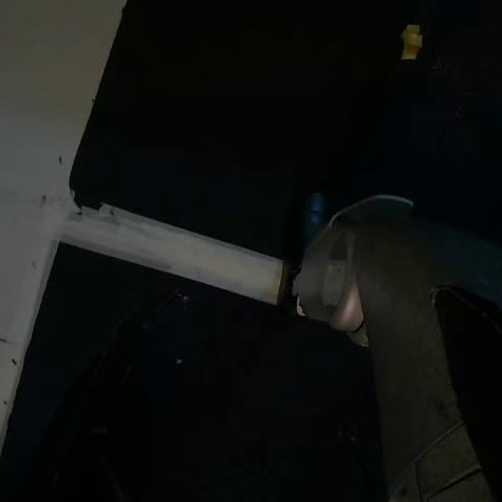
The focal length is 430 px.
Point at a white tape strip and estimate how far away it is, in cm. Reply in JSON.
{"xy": [171, 249], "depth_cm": 63.4}
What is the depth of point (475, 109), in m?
0.656
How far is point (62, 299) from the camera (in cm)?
62.9
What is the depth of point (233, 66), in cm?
60.1
